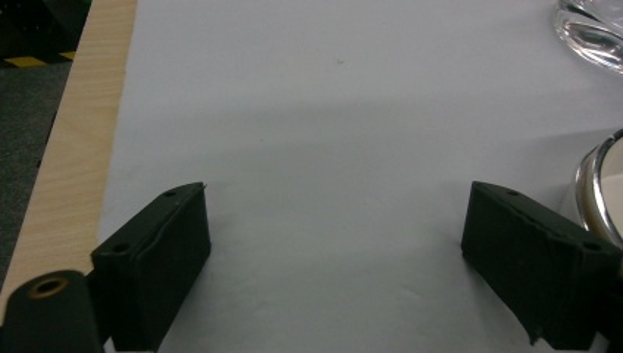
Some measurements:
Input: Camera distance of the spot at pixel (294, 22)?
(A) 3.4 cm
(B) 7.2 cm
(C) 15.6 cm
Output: (C)
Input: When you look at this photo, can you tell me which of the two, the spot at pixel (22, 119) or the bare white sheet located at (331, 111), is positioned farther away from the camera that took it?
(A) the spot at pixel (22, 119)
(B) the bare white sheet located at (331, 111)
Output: (A)
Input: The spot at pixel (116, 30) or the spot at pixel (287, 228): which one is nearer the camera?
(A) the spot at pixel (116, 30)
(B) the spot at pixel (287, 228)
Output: (B)
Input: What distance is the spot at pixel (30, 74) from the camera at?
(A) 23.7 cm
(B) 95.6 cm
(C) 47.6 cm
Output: (B)
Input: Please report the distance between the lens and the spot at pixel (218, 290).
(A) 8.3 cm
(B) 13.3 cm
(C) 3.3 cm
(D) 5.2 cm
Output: (A)
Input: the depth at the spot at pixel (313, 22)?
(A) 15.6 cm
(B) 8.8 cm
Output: (A)
